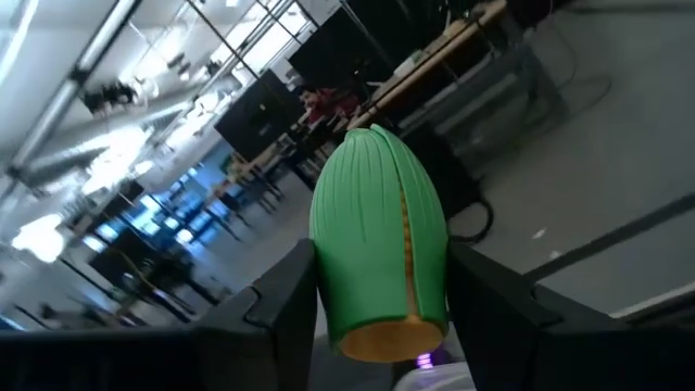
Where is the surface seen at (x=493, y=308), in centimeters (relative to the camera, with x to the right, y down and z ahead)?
(3.0, 2.3, 7.4)

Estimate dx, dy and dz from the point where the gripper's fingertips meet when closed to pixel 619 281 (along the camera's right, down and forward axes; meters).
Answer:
(0.935, 0.271, 1.108)

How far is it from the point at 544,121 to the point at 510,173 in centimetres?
55.1

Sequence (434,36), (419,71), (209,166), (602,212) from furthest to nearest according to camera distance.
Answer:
(209,166) → (434,36) → (419,71) → (602,212)

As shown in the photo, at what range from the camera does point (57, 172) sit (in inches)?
142.36

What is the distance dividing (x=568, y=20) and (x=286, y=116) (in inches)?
107.84

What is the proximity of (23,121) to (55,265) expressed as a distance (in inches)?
63.01

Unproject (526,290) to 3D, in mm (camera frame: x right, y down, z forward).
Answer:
(36, 19, 71)

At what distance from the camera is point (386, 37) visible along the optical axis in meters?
2.803

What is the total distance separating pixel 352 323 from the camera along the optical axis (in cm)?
8.4

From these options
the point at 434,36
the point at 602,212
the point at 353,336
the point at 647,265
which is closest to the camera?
the point at 353,336

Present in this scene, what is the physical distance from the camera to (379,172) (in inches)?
4.14

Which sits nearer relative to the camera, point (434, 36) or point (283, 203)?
point (434, 36)

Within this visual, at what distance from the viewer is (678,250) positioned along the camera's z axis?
1.166m

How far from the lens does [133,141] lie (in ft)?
12.002

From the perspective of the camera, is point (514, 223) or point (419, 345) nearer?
point (419, 345)

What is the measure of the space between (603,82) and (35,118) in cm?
477.0

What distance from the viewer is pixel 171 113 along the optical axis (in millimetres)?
3610

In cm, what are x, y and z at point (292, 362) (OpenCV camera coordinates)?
(-1.2, 3.4, 7.3)

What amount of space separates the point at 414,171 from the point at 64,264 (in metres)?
4.964

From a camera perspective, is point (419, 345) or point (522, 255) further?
point (522, 255)

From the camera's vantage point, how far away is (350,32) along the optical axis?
2.861m

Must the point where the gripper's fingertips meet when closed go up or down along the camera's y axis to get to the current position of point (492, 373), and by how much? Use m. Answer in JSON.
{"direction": "down", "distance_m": 0.018}

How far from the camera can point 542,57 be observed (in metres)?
3.130

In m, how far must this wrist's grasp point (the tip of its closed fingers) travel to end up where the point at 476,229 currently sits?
2.023

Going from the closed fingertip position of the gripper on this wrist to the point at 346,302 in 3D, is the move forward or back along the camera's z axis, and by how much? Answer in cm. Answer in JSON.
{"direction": "back", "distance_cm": 2.2}

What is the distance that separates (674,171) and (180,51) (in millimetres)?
3843
